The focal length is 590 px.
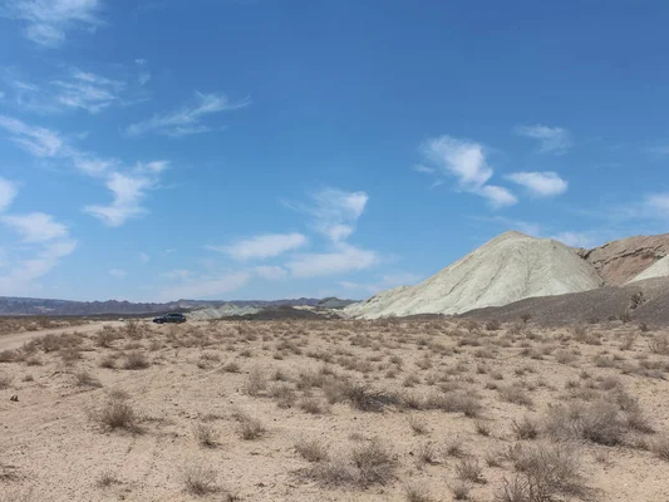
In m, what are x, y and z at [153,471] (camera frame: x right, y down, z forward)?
(-2.70, 3.29, 8.81)

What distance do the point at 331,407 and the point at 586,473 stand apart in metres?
5.86

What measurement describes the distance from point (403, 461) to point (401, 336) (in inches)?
900

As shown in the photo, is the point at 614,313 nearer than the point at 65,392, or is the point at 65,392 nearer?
the point at 65,392

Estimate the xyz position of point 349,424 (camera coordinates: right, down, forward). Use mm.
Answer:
(302, 3495, 11859)

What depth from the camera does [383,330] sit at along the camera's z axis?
38.3 metres

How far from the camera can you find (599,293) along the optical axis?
51.6 meters

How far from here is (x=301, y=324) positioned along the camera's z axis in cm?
4790

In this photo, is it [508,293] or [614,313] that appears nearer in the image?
[614,313]

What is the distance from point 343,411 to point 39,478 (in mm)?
6384

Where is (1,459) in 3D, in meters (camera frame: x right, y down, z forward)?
(-5.22, 3.28, 9.25)

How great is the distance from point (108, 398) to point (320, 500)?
8.19 meters

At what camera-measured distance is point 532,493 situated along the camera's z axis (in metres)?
7.32

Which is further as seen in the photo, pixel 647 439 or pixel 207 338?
pixel 207 338

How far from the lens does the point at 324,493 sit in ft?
26.2

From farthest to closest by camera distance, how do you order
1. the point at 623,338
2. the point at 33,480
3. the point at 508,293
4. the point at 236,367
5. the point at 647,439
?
the point at 508,293 → the point at 623,338 → the point at 236,367 → the point at 647,439 → the point at 33,480

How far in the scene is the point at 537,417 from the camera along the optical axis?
12660 millimetres

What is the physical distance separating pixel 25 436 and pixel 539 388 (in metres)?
12.5

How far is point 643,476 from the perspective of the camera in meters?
8.95

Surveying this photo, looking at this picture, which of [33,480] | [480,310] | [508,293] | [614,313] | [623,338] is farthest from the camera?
[508,293]

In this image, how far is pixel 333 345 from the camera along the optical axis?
27234 millimetres

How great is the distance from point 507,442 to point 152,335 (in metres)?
27.2

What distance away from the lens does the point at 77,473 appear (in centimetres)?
867
